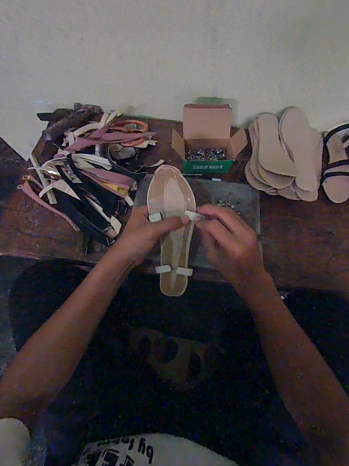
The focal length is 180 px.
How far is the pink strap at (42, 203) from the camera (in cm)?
41.5
